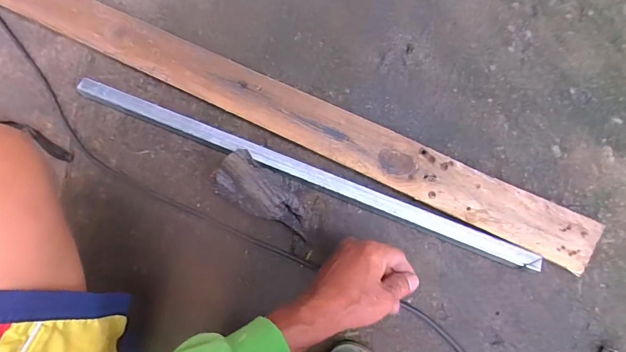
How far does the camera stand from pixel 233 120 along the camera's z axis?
49.6 cm

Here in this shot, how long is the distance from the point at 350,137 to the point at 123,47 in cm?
32.2

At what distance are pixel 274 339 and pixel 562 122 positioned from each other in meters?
0.411

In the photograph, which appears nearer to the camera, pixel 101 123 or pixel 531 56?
pixel 531 56

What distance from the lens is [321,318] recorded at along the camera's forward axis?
32.6 cm

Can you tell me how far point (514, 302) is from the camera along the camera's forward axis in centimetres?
44.6

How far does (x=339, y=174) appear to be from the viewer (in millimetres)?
479

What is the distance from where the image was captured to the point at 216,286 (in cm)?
48.2

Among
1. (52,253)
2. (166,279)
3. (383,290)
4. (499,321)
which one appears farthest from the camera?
(166,279)

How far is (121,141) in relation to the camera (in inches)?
20.04

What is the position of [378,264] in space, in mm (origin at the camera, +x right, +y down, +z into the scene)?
(62, 84, 360)

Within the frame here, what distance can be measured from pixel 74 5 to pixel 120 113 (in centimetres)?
15.7

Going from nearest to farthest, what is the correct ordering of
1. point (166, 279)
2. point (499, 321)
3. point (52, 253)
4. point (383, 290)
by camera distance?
point (52, 253) → point (383, 290) → point (499, 321) → point (166, 279)

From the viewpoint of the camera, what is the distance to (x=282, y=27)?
502 millimetres

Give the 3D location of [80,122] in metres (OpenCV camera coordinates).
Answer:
(-0.317, -0.073, 0.517)

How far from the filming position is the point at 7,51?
0.537m

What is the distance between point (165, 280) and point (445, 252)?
35.5 centimetres

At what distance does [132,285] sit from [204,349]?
26.1 cm

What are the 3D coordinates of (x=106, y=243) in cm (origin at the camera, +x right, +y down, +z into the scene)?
(-27.2, 8.9, 50.0)

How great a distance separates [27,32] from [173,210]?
13.13 inches

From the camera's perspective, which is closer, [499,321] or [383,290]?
[383,290]

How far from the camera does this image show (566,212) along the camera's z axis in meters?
0.429

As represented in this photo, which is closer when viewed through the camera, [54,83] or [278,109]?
[278,109]
